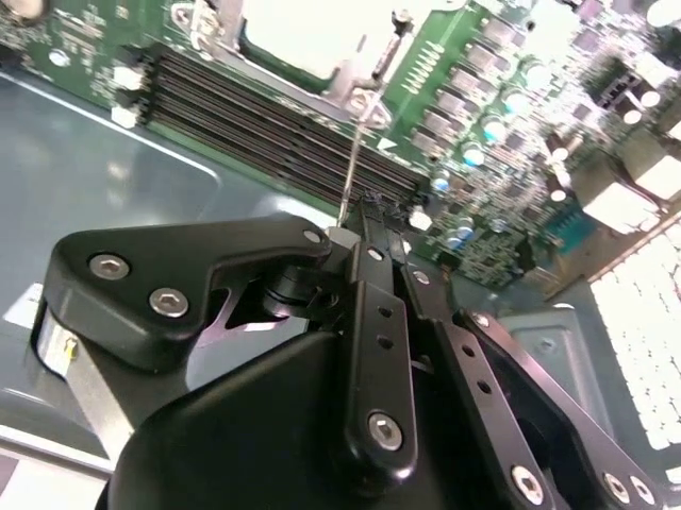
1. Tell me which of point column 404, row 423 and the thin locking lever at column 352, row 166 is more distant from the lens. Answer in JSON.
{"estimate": "thin locking lever at column 352, row 166"}
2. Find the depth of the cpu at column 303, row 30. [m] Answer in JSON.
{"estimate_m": 0.164}
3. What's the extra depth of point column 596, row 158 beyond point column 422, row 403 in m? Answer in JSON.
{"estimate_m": 0.103}
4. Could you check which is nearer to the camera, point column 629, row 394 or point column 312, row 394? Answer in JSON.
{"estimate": "point column 312, row 394"}
